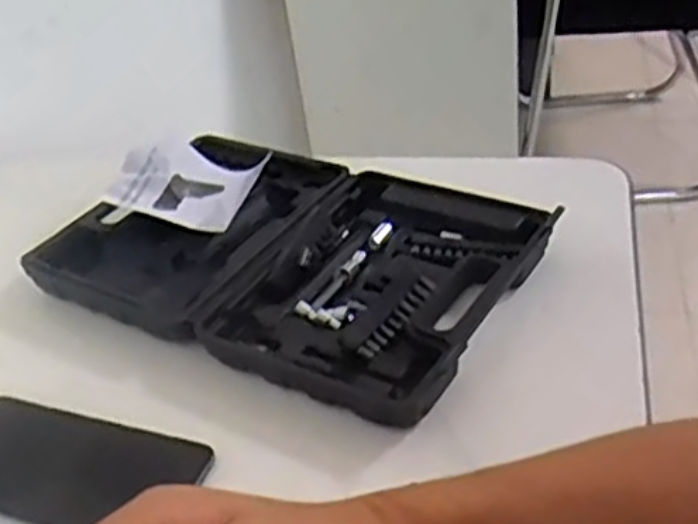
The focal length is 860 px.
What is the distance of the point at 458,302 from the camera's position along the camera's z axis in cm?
58.9

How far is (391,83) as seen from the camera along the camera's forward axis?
145.6 cm

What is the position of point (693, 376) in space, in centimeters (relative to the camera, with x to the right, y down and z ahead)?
(57.1, 19.1, 141.1)

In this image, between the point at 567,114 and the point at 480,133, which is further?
the point at 567,114

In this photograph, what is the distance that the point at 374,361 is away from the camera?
535 mm

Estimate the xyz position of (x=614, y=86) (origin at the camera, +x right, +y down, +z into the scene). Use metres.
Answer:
(0.697, -0.461, 2.239)

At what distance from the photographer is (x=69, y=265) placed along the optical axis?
2.125 feet

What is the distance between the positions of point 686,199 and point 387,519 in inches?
68.88

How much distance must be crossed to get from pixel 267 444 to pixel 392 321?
111 millimetres

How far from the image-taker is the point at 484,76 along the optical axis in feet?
4.67

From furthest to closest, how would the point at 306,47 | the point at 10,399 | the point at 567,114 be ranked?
the point at 567,114
the point at 306,47
the point at 10,399

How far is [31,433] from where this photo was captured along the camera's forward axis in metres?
0.53

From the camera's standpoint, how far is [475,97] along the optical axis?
1.45m

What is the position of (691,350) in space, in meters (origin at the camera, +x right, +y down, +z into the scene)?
(0.572, 0.147, 1.421)

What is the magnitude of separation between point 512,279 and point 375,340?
0.11 metres

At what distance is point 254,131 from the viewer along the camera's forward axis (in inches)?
59.49

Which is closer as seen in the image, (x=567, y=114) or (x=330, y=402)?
(x=330, y=402)

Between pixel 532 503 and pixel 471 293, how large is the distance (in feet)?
0.80

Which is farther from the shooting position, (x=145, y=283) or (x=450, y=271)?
(x=145, y=283)

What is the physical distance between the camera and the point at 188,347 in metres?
0.58

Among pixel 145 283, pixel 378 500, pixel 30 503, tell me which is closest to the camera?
pixel 378 500

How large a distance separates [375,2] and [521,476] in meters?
1.13

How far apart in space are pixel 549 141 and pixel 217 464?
2.01m
